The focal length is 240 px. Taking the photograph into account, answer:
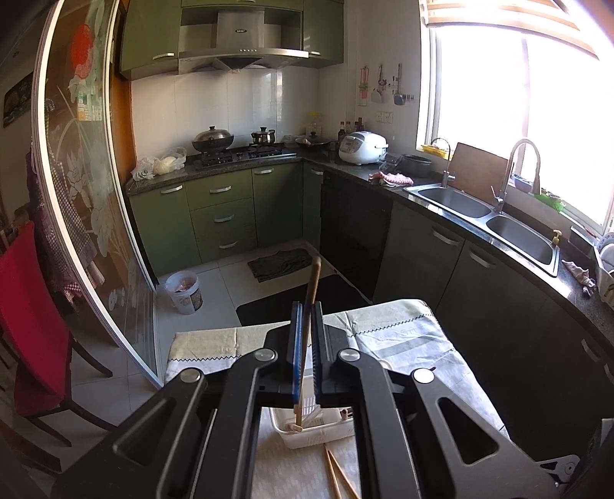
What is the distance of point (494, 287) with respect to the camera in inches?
25.54

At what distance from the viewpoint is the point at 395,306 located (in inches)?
20.88

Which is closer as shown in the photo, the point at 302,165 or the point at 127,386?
the point at 127,386

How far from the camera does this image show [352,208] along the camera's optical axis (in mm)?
1314

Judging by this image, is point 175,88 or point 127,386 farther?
point 175,88

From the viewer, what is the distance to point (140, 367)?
2.506ft

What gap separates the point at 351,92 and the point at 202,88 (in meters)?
1.25

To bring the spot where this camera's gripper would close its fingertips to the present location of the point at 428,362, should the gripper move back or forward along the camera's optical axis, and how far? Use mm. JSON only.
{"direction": "forward", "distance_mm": 262}

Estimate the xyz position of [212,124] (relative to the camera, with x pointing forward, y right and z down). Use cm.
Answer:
(166.5, -77.5, -106.3)

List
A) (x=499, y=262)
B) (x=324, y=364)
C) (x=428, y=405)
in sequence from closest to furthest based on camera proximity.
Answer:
(x=428, y=405), (x=324, y=364), (x=499, y=262)

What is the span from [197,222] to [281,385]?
64.88 inches

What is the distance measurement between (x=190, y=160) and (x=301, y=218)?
3.402 ft

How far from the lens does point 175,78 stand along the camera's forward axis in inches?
51.19

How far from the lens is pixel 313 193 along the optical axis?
1666 millimetres

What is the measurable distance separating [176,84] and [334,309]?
209.3 centimetres

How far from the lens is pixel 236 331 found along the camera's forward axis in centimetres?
46.9

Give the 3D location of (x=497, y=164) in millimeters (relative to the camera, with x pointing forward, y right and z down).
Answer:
(880, 1028, -465)

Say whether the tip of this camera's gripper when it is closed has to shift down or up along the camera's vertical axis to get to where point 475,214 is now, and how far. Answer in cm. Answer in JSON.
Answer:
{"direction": "up", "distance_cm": 21.5}

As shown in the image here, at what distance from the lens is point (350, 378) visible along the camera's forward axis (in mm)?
71

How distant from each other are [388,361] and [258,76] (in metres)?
2.20

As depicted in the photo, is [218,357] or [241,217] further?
[241,217]

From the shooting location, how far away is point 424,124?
1.29 metres

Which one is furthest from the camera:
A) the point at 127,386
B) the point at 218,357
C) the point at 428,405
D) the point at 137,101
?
the point at 137,101

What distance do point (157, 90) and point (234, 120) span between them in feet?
2.48

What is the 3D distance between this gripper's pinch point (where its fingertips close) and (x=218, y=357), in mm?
372

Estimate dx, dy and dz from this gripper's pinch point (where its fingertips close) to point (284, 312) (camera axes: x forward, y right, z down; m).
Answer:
(1.318, -0.131, 0.346)

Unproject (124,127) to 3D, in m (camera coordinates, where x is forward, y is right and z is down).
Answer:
(1.180, -1.337, -0.921)
